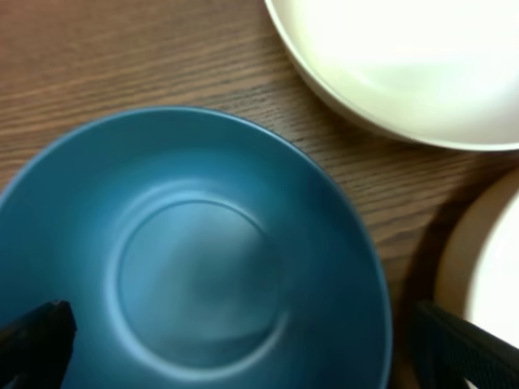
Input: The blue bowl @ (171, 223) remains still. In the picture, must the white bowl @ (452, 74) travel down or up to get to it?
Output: down
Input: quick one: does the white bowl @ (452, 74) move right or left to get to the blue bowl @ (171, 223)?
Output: left
